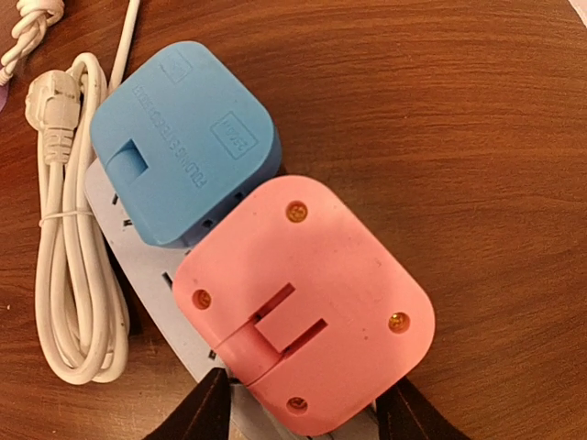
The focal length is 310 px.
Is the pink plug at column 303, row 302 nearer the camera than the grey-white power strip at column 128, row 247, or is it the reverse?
pink plug
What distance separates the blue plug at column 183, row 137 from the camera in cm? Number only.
9.0
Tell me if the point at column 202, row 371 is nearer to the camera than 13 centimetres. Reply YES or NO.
YES
